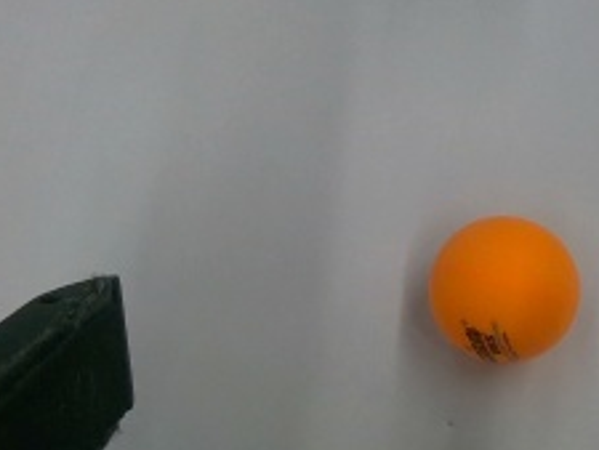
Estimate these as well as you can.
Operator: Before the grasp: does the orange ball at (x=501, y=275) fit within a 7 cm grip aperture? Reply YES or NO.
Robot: YES.
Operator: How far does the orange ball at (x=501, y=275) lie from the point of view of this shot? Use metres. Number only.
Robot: 0.15
